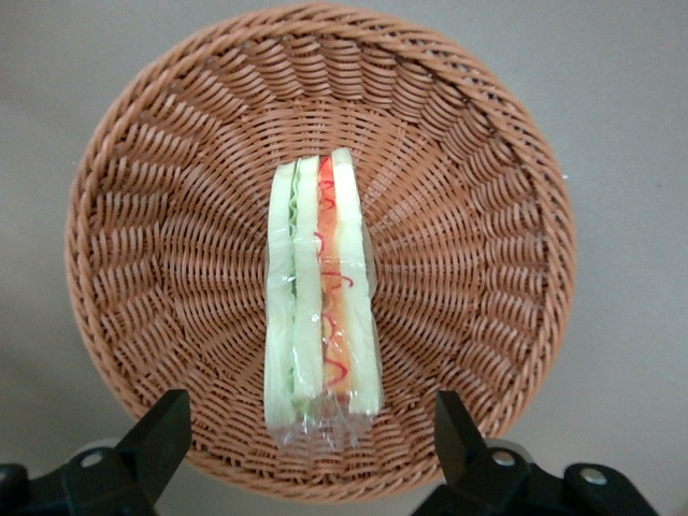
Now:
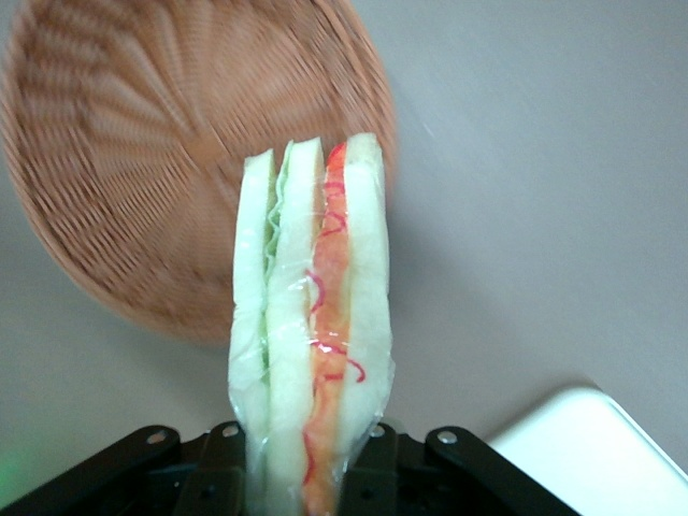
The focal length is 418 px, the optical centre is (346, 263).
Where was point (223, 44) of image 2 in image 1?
[309, 148]
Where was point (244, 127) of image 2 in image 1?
hidden
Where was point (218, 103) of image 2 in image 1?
hidden
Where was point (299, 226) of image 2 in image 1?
moved
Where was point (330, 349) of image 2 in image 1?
moved
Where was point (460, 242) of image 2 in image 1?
[629, 290]
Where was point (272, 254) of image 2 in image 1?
moved
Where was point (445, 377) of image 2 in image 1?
[645, 444]
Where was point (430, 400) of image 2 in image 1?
[633, 475]
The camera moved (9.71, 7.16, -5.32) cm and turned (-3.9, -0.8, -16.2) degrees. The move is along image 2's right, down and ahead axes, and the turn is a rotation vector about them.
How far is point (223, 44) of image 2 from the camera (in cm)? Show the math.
Same point in image 1: (309, 148)
Lens distortion: small
Corrected for the turn = (309, 148) rotated by (3.9, 0.8, 16.2) degrees = (352, 112)
Shift in x = 352 − 223 = 129 px
Pixels from centre = 352 − 346 = 6 px
Depth = (focal length × move right − pixels from centre × move ahead) / shift = (418 × 9.71 − 6 × (-5.32)) / 129 = (4058.78 − (-31.92)) / 129 = 4090.7 / 129 = 31.7 cm
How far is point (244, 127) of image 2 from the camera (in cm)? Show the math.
Same point in image 1: hidden, so can't triangulate
Depth by eye ≈ 32.5 cm
